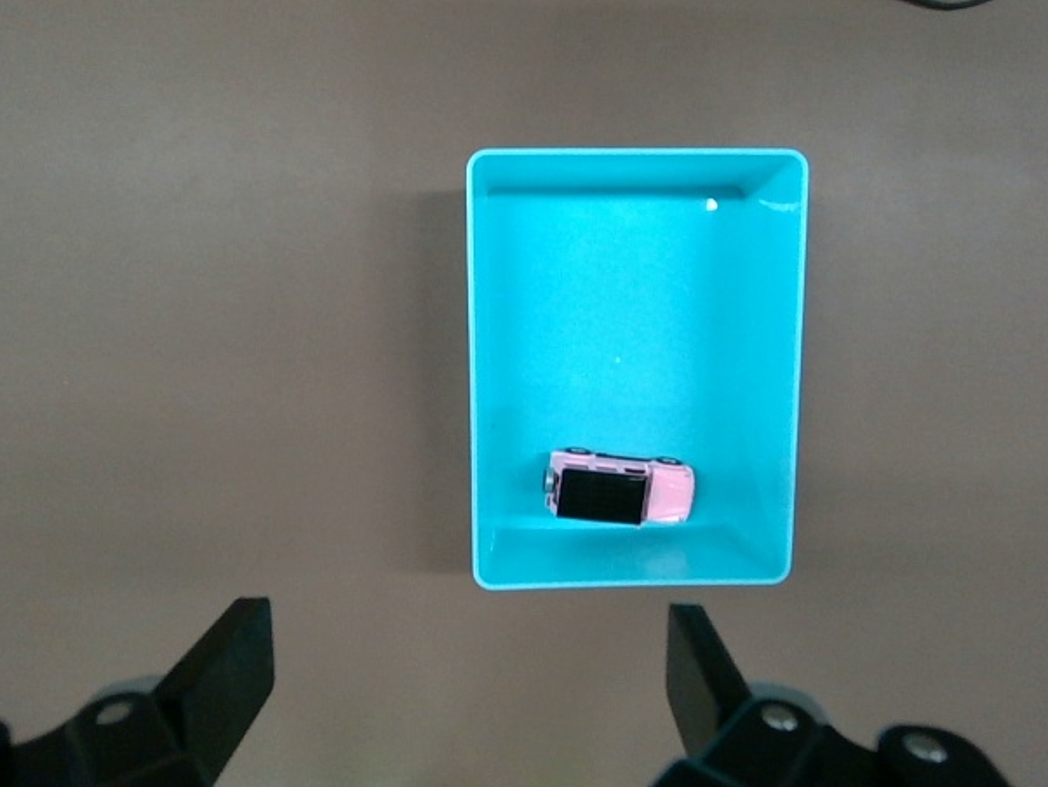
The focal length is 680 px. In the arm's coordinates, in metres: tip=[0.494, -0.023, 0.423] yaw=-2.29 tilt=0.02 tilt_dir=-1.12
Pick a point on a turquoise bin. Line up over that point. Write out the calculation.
Turquoise bin: at (638, 302)
Spot straight below the gripper: (498, 393)
Offset right in the image ≈ 0.122 m
Offset up in the image ≈ 0.078 m
Image right, in the arm's axes = (cos(yaw), sin(yaw)) = (cos(-2.29), sin(-2.29)) = (-0.659, -0.752)
Image up, in the arm's axes = (-sin(yaw), cos(yaw)) = (0.752, -0.659)
Move = offset right * image right + offset up * image up = 0.122 * (-0.659, -0.752) + 0.078 * (0.752, -0.659) = (-0.022, -0.143) m
Target = tip + move = (0.494, -0.023) + (-0.022, -0.143) = (0.472, -0.166) m
Distance to move = sqrt((-0.022)^2 + (-0.143)^2) = 0.145 m
Already lined up (within 0.02 m)? 0.145 >= 0.02, so no
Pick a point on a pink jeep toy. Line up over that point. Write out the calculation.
Pink jeep toy: at (620, 491)
Spot straight below the gripper: (498, 393)
Offset right in the image ≈ 0.098 m
Offset up in the image ≈ -0.075 m
Image right, in the arm's axes = (cos(yaw), sin(yaw)) = (cos(-2.29), sin(-2.29)) = (-0.659, -0.752)
Image up, in the arm's axes = (-sin(yaw), cos(yaw)) = (0.752, -0.659)
Move = offset right * image right + offset up * image up = 0.098 * (-0.659, -0.752) + (-0.075) * (0.752, -0.659) = (-0.121, -0.024) m
Target = tip + move = (0.494, -0.023) + (-0.121, -0.024) = (0.373, -0.047) m
Distance to move = sqrt((-0.121)^2 + (-0.024)^2) = 0.123 m
Already lined up (within 0.02 m)? 0.123 >= 0.02, so no
